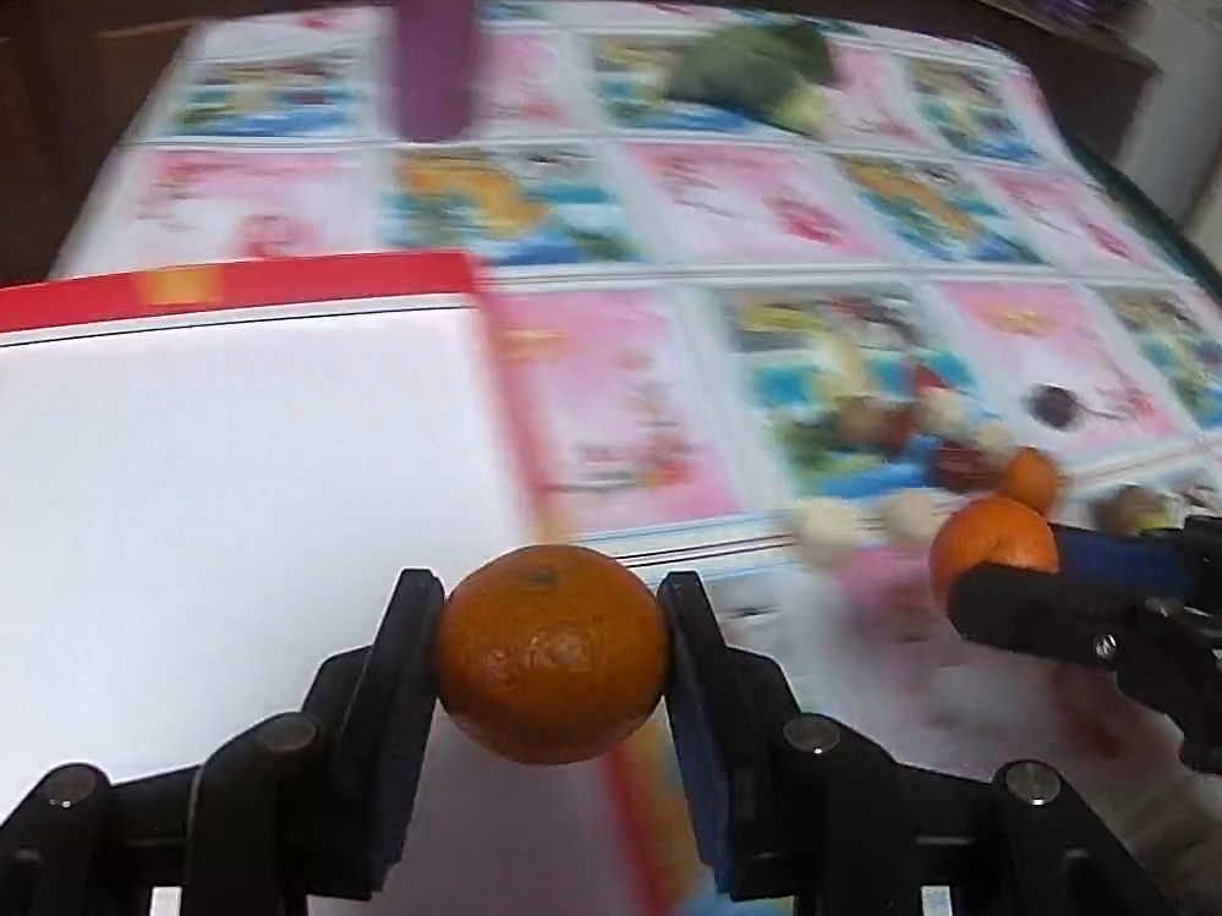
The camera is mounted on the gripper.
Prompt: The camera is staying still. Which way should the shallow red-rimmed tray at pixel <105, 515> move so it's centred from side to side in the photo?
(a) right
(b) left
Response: a

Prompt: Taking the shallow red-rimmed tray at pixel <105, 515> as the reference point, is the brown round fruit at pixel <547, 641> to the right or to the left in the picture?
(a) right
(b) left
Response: a

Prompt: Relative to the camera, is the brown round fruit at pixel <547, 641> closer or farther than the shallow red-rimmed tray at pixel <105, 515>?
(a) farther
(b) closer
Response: b

